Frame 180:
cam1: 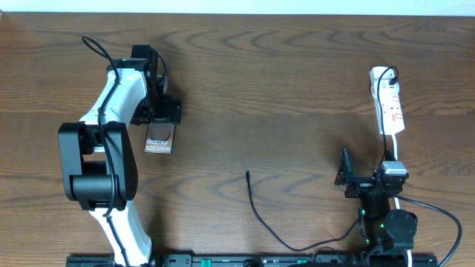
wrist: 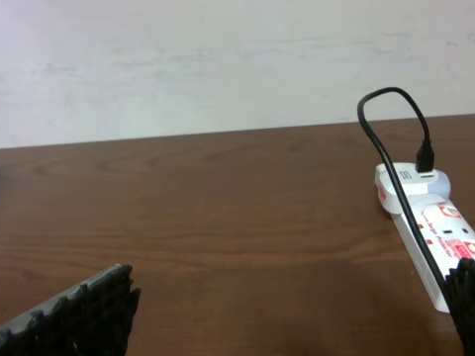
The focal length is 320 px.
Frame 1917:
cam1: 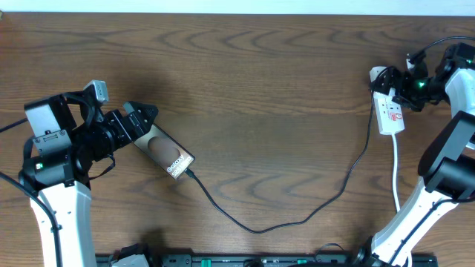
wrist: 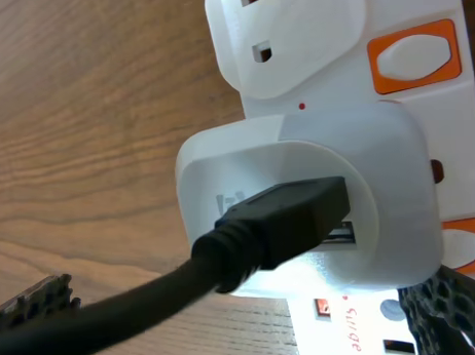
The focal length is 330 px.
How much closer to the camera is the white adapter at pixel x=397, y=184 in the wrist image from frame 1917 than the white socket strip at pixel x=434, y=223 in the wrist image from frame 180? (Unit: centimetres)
25.0 centimetres.
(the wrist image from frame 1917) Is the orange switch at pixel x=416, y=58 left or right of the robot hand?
Right.
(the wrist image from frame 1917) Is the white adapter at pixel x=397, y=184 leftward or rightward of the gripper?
Right.
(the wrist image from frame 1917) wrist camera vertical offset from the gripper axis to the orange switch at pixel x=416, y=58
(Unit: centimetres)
Up 6.2 centimetres.
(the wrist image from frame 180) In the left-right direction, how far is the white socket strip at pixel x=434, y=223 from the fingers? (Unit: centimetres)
Right 14.9 centimetres.
